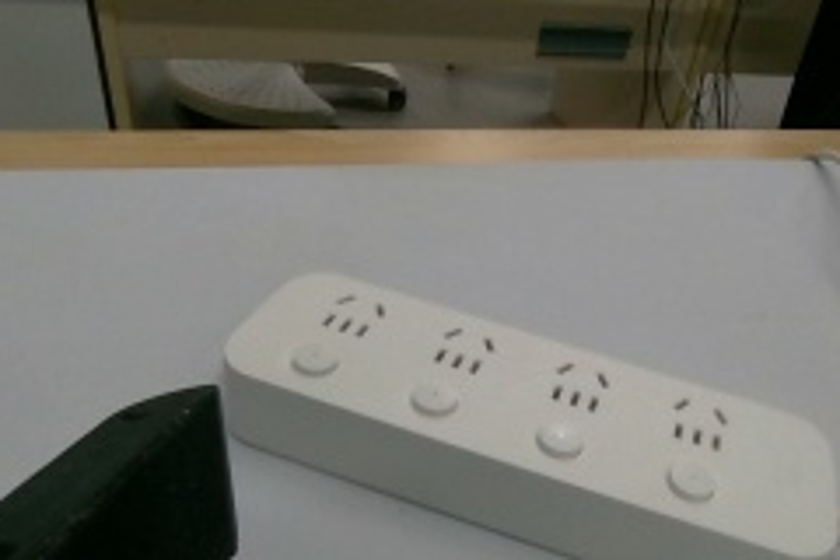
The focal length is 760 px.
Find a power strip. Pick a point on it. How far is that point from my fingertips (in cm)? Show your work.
Where the fingertips would meet: pixel (562, 418), depth ≈ 11.4 cm
Power strip: pixel (628, 467), depth ≈ 23.5 cm
Forward = object depth - fingertip depth = 23.5 - 11.4 = 12.1 cm
Right of the fingertips ≈ 3.1 cm
Down from the fingertips ≈ 2.3 cm
Straight-line distance = sqrt(forward^2 + right^2 + down^2) = sqrt(12.1^2 + 3.1^2 + 2.3^2) = 12.7 cm
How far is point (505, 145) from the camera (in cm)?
53.4
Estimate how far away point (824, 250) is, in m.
0.442
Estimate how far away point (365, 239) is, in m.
0.375
